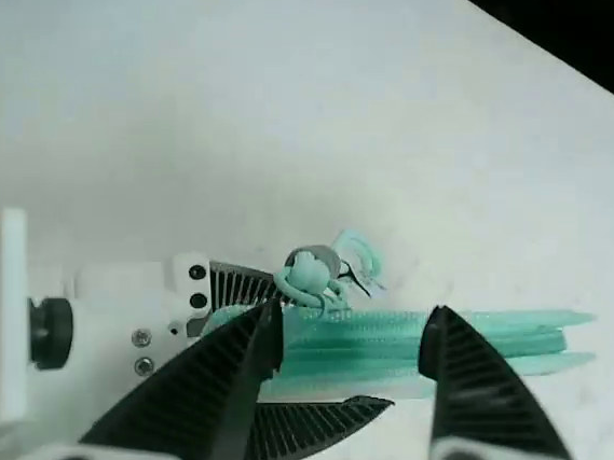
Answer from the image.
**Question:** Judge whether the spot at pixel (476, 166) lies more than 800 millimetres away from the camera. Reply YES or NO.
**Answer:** NO

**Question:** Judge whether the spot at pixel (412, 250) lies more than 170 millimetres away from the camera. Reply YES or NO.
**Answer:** YES

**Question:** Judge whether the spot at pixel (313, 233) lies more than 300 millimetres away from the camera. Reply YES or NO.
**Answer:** YES

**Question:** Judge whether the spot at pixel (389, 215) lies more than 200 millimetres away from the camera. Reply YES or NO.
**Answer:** YES

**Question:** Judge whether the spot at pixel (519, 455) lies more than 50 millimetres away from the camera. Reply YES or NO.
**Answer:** YES

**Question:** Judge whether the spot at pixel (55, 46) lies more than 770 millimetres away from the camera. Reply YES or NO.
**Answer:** NO

